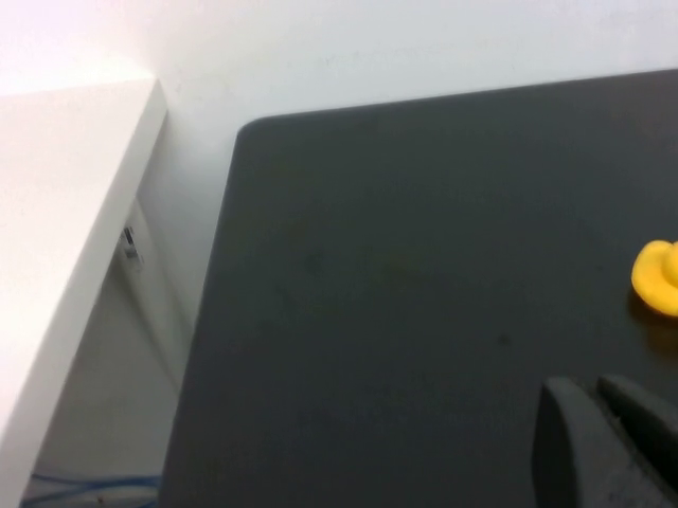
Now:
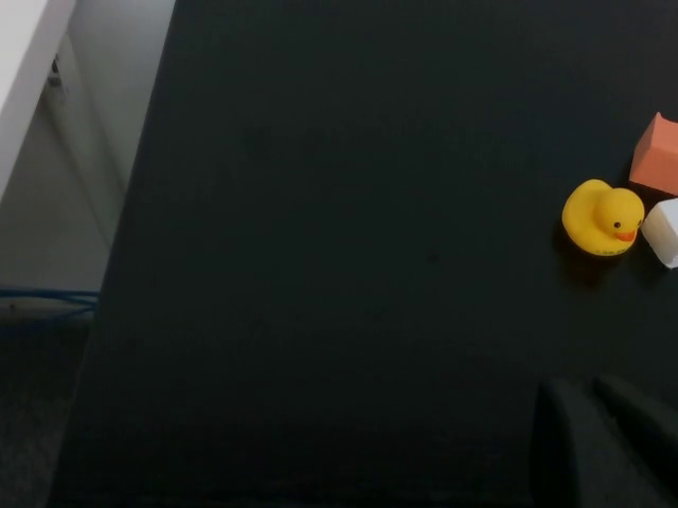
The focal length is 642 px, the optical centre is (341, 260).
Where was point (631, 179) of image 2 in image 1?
out of view
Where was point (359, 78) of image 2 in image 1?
[404, 192]
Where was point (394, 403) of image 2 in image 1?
[486, 489]
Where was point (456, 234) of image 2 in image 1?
[523, 313]
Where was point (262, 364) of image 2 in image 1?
[338, 463]
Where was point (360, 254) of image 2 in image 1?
[427, 344]
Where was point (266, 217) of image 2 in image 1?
[328, 322]
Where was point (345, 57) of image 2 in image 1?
[388, 177]
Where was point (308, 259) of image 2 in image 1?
[375, 355]
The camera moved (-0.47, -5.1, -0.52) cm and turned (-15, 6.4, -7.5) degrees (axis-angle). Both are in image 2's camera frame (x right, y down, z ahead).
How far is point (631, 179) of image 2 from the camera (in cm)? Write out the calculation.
Match in image 1: out of view, so can't triangulate
Depth by eye: about 50.9 cm
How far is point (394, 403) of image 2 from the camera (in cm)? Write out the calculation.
Match in image 1: (486, 489)
Lens distortion: small
With the camera's turn undone = (486, 489) rotated by (15, -6.4, 7.5) degrees = (388, 321)
Disparity in y = 321 - 403 = -82 px
Pixels from centre = 321 - 260 = 61 px
Depth = (focal length * move down - pixels from centre * move ahead) / disparity = (642 * (-5.1) - 61 * (-0.52)) / (-82) = (-3274.2 - (-31.72)) / (-82) = -3242.48 / (-82) = 39.5 cm
